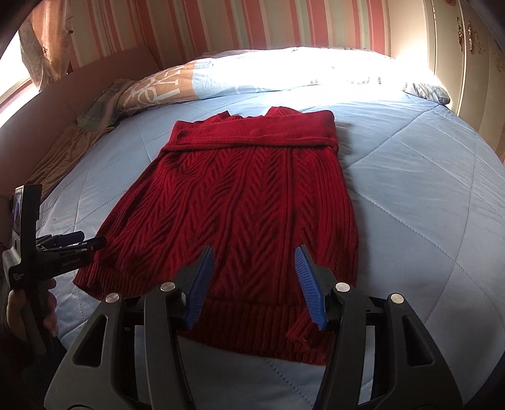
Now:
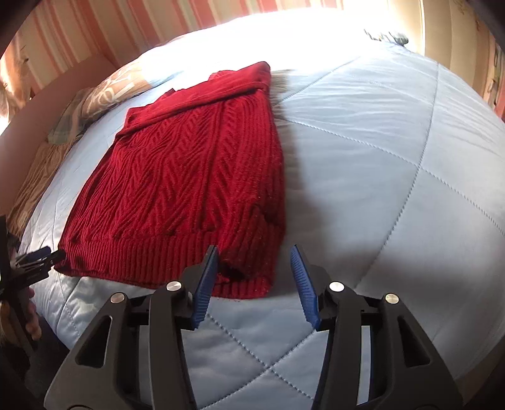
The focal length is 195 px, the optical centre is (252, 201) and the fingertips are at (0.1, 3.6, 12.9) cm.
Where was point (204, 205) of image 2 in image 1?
[288, 279]
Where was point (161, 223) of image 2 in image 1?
[239, 289]
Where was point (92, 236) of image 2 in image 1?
[136, 270]
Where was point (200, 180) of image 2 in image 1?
[281, 249]
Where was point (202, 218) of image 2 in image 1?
[287, 292]
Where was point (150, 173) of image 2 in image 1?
[215, 220]
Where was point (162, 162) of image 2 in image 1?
[231, 212]
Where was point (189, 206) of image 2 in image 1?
[270, 275]
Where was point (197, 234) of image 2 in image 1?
[282, 308]
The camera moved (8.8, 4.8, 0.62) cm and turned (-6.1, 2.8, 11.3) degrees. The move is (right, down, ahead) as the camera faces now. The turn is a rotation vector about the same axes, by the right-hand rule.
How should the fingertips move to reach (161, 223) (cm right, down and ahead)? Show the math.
Match in image 1: (239, 289)
Lens distortion: too large to triangulate
Estimated depth ≈ 18.7 cm
Right of the camera ≈ -9.6 cm
Down from the camera ≈ 2.3 cm
Offset = (right, down, depth) - fingertips = (-9.6, 2.3, 18.7) - (0.1, 3.6, 12.9) = (-9.7, -1.3, 5.8) cm
Is that point where the fingertips would close? no
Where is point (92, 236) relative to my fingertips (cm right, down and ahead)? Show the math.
Match in image 1: (136, 270)
Lens distortion: too large to triangulate
Estimated depth ≈ 20.9 cm
Right of the camera ≈ -23.3 cm
Down from the camera ≈ 5.0 cm
Offset = (right, down, depth) - fingertips = (-23.3, 5.0, 20.9) - (0.1, 3.6, 12.9) = (-23.4, 1.4, 8.0) cm
Is that point where the fingertips would close? no
